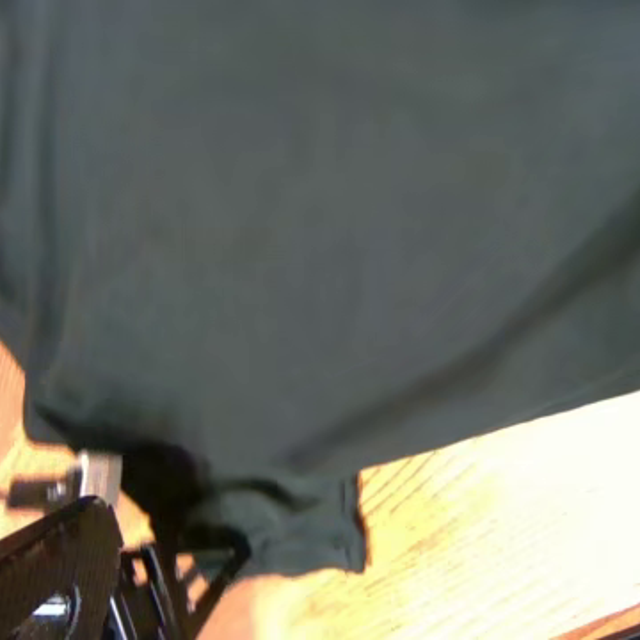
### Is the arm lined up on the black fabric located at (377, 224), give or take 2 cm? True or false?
true

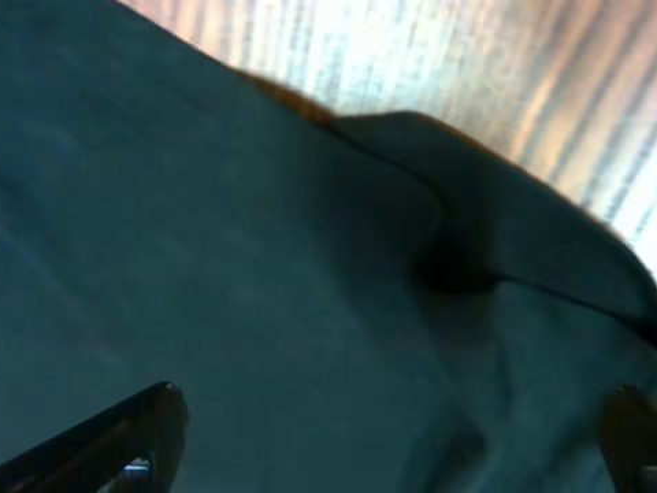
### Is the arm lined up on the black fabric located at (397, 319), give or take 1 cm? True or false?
false

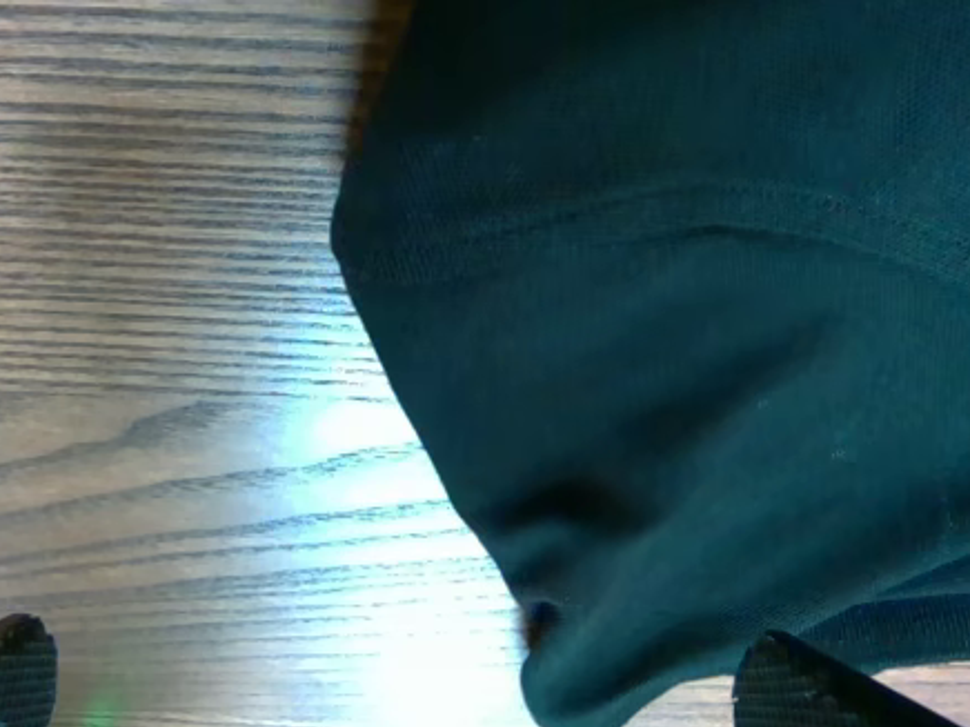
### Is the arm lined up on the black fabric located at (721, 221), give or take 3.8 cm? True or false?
false

